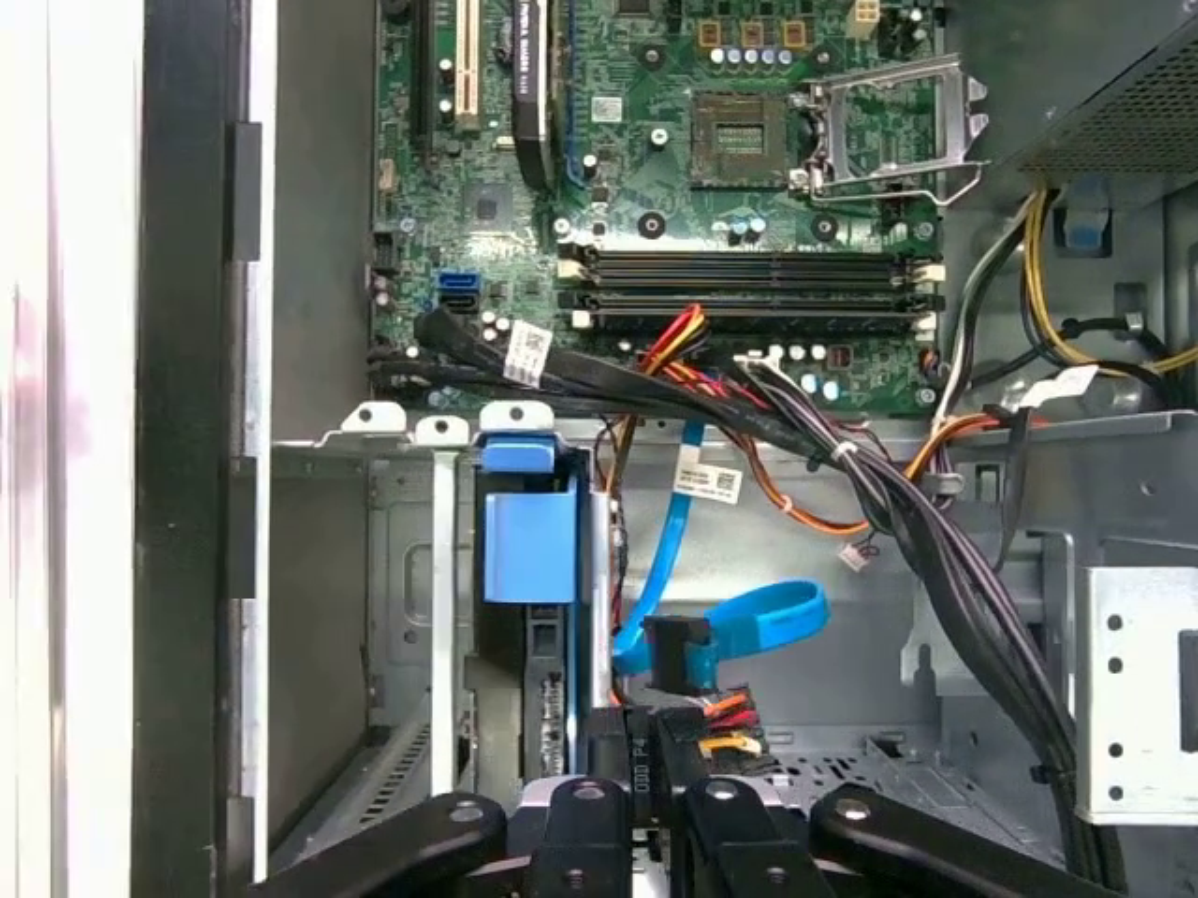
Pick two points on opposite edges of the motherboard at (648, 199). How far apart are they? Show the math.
Real span ≈ 24.2 cm
Opposite edges: (376, 190), (939, 209)
Span in pixels = √((939 - 376)² + (209 - 190)²) = 563 px
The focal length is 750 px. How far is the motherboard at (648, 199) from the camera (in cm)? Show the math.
Distance from the camera = focal length · real span / span in pixels = 750 · 24.2 / 563 = 32.2 cm
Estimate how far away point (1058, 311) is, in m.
0.33
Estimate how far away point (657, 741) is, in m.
0.14
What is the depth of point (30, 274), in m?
0.34
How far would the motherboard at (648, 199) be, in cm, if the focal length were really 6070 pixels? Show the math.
Distance from the camera = focal length · real span / span in pixels = 6070 · 24.2 / 563 = 260.9 cm
